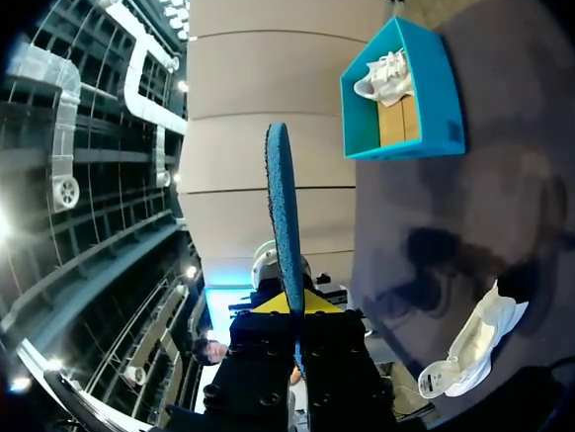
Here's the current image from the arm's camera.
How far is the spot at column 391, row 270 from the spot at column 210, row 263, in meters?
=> 1.793 m
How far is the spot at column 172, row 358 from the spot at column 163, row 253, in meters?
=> 3.136 m
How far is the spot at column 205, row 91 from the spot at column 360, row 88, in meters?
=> 1.534 m
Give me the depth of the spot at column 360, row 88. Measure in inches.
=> 19.9 in
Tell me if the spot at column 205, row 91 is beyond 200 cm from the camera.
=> No
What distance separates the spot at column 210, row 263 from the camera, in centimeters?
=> 197.9 cm
